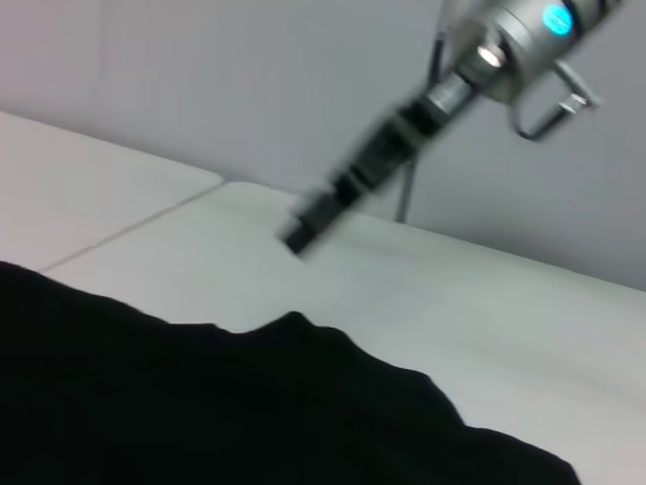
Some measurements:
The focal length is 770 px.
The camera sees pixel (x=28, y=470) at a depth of 0.36 meters.
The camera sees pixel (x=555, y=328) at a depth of 0.66 meters.
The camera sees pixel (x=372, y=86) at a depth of 0.83 meters.
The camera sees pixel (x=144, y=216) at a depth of 0.72 meters.
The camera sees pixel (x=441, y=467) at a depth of 0.41 meters.
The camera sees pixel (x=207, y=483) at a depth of 0.37 meters.
